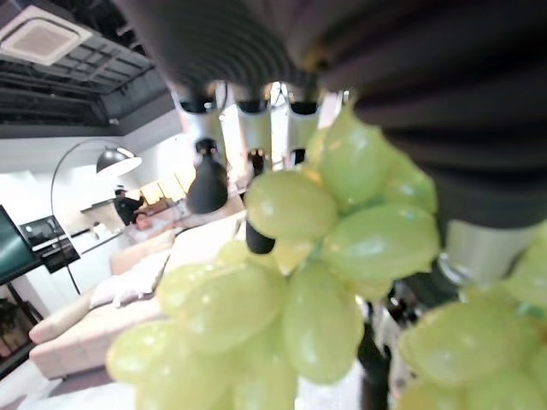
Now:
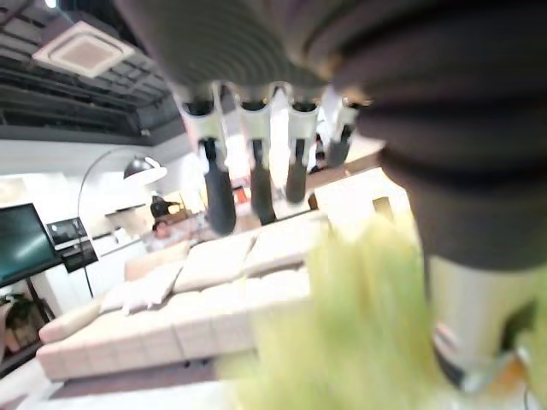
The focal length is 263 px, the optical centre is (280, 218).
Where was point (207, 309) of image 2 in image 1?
hidden
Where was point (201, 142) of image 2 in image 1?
moved
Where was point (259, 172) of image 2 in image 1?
moved
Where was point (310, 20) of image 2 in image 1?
on the gripper
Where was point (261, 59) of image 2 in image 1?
on the gripper
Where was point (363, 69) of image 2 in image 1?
on the gripper
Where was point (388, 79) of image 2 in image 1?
on the gripper
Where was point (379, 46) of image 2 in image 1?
on the gripper
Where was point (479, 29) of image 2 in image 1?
on the gripper
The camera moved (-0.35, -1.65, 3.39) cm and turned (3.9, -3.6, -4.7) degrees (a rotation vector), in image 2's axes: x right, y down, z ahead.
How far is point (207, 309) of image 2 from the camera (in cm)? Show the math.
Match in image 1: hidden, so can't triangulate
Depth by eye ≈ 165.0 cm
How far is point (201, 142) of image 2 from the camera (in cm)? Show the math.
Match in image 1: it moved, so can't triangulate
Depth by eye ≈ 10.4 cm
